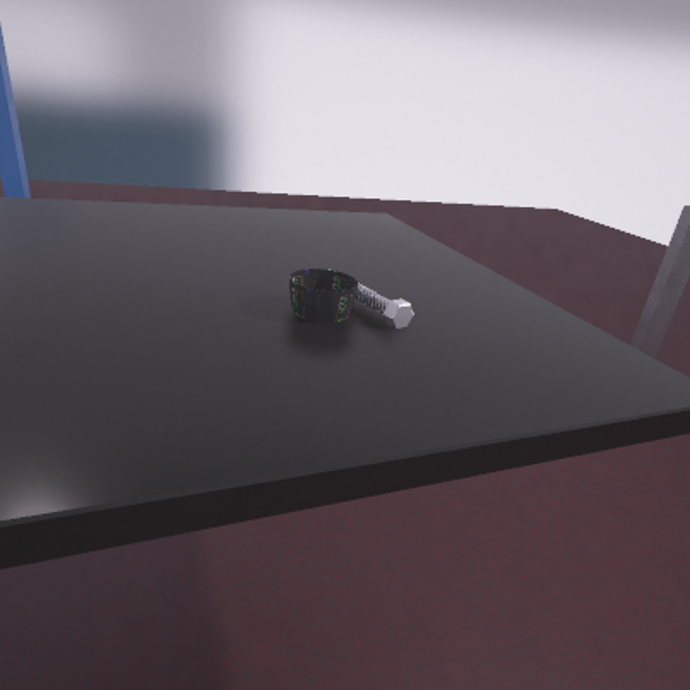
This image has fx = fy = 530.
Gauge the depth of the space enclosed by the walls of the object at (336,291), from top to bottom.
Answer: 29 mm
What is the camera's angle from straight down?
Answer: 66°
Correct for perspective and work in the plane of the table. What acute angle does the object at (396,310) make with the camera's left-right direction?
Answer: 56°
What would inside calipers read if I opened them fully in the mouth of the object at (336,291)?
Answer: 64 mm
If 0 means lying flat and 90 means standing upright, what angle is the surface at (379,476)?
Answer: 90°
